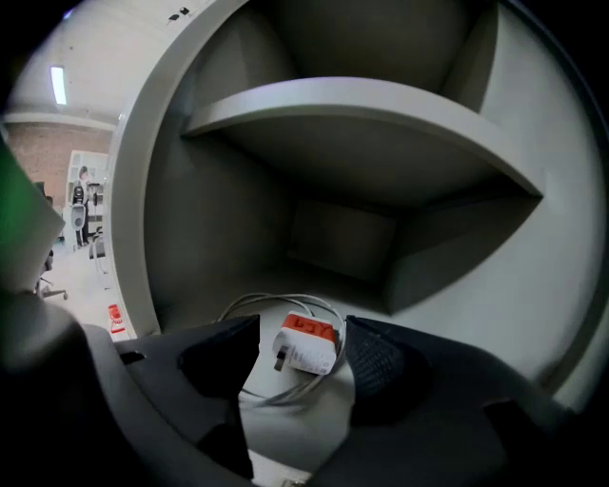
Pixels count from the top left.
[request] Could you check if the white charger seen at column 309, row 347 is closer to the camera than 0.3 meters? Reply YES or NO.
[reply] YES
[request] Work out how far the surface at column 221, row 279 is from the camera's viewpoint. I need it in metres.
[reply] approximately 0.197 meters
[request] distance from the white charger seen at column 309, row 347 to the surface at column 386, row 197? I need it in metres.
[reply] approximately 0.263 meters
[request] Would the surface at column 305, row 300 be farther from the viewpoint than the surface at column 276, row 246? Reply YES or NO.
[reply] NO
[request] At what distance from the camera does the surface at column 375, row 302 appear? I need it in metres.
[reply] approximately 0.276 meters
[request] Could you tell me how far apart the surface at column 375, row 302 and the surface at column 305, row 300 really are? I need it in metres.
[reply] approximately 0.157 meters
[request] The surface at column 319, row 263 is less than 0.3 meters from camera, true? Reply YES or NO.
[reply] NO
[request] quick q: the surface at column 386, row 197 farther from cam than the surface at column 434, row 211? Reply YES or NO.
[reply] YES
